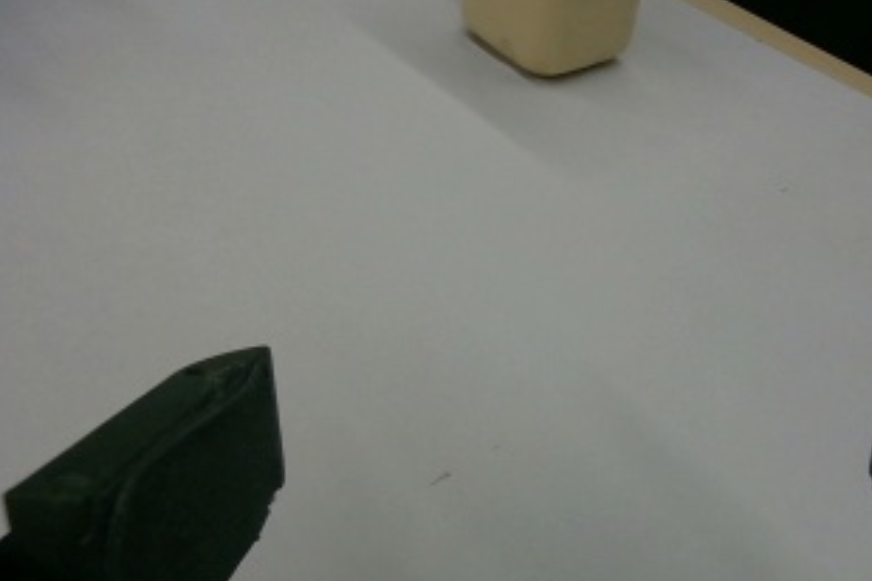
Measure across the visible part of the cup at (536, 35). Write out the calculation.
Physical size ≈ 8.9 cm
Edge pixels: (472, 35), (630, 35)
Apparent size = 630 − 472 = 158 px
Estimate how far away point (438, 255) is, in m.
0.237
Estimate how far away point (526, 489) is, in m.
0.180
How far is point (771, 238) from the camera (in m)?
0.276
